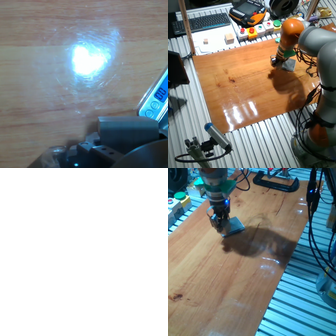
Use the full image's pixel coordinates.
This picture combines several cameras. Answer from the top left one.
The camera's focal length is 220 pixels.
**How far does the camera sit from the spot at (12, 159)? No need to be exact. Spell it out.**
Twenty-eight centimetres

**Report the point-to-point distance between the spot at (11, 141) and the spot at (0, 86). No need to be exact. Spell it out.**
Seven centimetres

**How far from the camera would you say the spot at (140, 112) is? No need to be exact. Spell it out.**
Twenty-seven centimetres

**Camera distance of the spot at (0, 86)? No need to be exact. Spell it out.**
Twenty-nine centimetres

